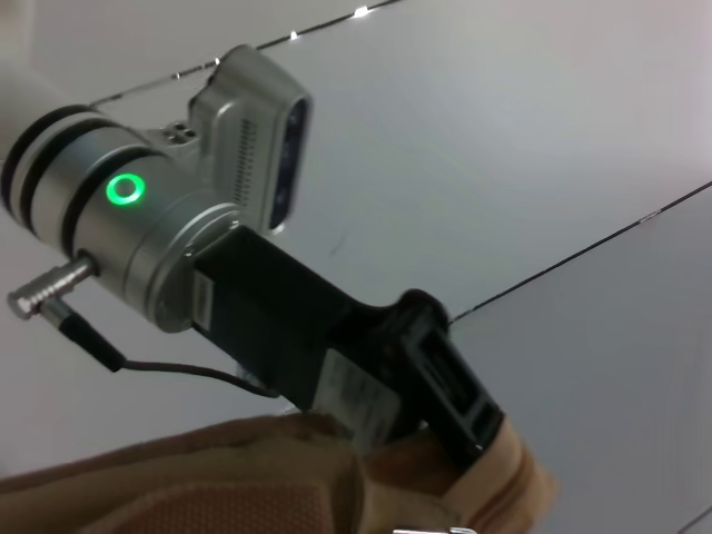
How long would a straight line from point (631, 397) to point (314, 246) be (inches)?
Approximately 14.5 inches.

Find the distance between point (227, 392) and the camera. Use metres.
Around 0.764 metres.

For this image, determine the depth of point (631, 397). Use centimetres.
The depth is 68.4 centimetres.

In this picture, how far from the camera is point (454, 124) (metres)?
Its depth is about 0.794 metres.

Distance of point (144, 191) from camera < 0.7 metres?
Yes.

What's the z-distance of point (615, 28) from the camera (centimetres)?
Roughly 85.0 centimetres.

